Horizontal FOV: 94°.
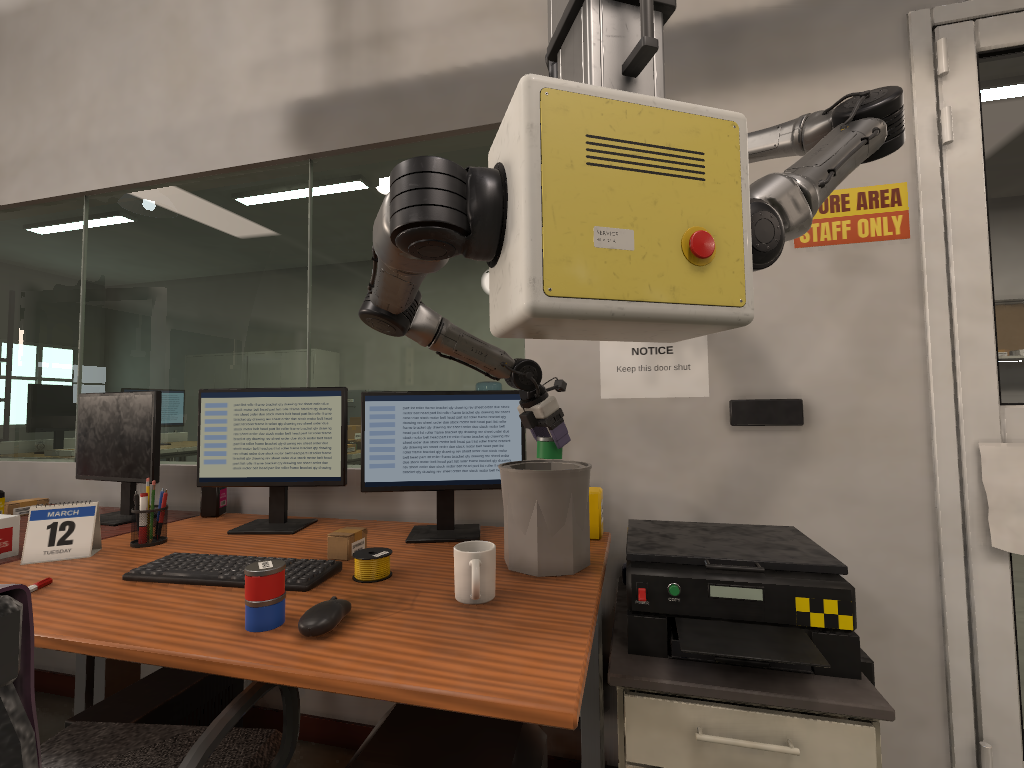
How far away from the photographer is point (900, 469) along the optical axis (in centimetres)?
122.4

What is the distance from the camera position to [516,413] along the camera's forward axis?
1360 mm

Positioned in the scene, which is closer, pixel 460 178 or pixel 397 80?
pixel 460 178

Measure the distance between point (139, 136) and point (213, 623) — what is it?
6.723 ft

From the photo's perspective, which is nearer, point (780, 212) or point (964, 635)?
point (780, 212)

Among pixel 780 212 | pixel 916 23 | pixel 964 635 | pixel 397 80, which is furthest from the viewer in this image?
pixel 397 80

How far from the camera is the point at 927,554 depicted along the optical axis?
3.939 ft

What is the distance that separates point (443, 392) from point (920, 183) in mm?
1364

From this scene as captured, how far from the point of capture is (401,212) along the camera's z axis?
568 mm

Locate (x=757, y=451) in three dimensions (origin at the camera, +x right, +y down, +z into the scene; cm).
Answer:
(67.1, 18.5, 130.8)

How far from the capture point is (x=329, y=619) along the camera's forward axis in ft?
2.473

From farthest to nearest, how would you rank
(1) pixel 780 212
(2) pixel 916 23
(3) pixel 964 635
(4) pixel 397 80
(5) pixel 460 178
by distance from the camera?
(4) pixel 397 80 → (2) pixel 916 23 → (3) pixel 964 635 → (1) pixel 780 212 → (5) pixel 460 178

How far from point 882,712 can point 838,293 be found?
965mm

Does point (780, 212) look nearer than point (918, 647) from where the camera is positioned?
Yes

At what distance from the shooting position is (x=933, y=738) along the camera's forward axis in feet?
3.868

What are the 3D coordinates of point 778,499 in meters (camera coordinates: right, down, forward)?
(0.718, 0.311, 1.290)

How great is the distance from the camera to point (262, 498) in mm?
1696

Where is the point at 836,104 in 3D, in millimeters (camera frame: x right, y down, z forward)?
(581, -500, 857)

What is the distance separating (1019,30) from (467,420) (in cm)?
171.1

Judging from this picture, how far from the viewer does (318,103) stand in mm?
1720

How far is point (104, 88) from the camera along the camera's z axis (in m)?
1.986

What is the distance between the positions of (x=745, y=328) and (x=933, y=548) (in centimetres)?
70.9

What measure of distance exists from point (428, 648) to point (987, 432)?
1.392 m
